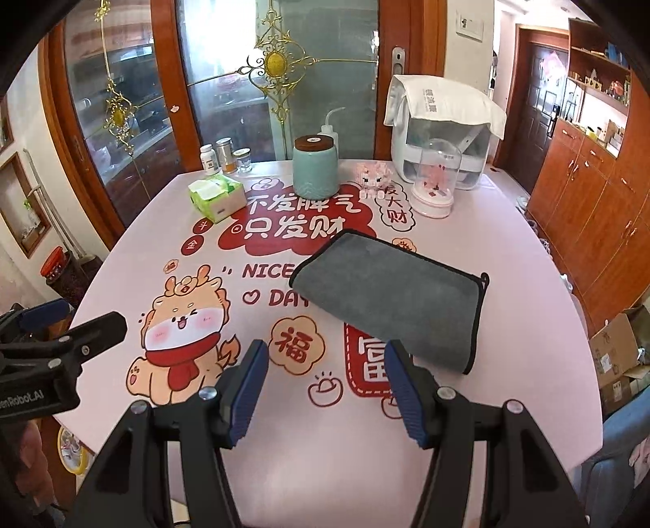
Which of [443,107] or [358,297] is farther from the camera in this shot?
[443,107]

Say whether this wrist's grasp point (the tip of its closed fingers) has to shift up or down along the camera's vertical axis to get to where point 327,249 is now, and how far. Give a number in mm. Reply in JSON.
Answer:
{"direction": "up", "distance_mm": 89}

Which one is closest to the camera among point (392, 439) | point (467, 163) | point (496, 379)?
point (392, 439)

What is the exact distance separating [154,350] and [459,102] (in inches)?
31.60

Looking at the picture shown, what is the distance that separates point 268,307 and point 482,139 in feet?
2.10

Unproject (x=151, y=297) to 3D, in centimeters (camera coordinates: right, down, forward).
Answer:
(-34.0, 3.4, 39.9)

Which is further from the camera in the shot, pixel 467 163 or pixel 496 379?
pixel 467 163

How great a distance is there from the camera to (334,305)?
36.2cm

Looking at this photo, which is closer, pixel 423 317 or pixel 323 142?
pixel 423 317

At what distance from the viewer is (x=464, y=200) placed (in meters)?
0.57

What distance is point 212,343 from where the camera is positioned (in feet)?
1.12

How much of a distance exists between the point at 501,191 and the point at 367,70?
0.55 m

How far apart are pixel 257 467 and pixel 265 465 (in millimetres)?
11

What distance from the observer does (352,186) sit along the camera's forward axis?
0.61 m

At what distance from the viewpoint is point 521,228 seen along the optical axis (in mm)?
497

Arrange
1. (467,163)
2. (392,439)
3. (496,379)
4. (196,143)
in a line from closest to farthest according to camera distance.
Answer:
1. (392,439)
2. (496,379)
3. (467,163)
4. (196,143)

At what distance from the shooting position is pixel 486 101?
396mm

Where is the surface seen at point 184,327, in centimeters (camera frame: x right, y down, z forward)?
(-23.3, 7.9, 35.9)

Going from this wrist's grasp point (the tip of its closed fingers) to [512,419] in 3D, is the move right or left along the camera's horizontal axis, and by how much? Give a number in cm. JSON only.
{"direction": "right", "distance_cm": 6.3}

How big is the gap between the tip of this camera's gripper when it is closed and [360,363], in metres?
0.21

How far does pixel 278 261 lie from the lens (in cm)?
44.3

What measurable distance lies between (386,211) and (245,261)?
0.32m

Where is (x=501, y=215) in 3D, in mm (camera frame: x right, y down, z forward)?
(471, -172, 531)

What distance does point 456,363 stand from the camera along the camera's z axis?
11.23 inches

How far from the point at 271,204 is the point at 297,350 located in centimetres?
37.4

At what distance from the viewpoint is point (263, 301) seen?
0.39m

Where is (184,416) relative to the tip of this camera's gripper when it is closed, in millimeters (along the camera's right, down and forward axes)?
(-48, 9, -65)
